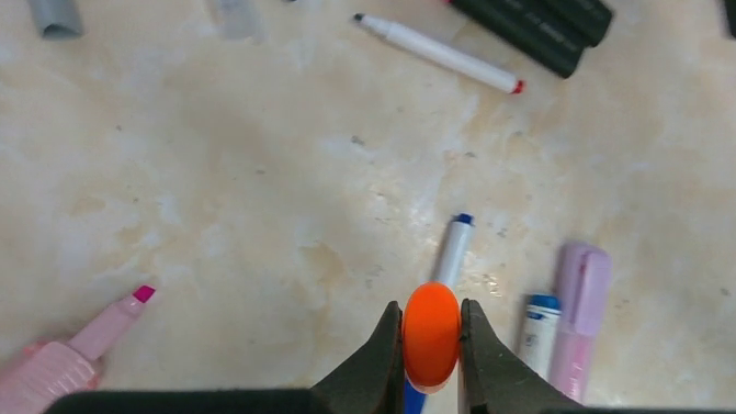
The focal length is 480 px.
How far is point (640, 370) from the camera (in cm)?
26.5
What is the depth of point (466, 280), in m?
0.231
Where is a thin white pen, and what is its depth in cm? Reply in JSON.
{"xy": [385, 30], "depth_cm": 21.4}
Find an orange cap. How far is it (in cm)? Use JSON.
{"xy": [433, 313], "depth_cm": 12.2}
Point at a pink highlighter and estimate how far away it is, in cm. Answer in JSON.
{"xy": [585, 269], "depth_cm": 23.4}
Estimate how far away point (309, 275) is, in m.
0.206
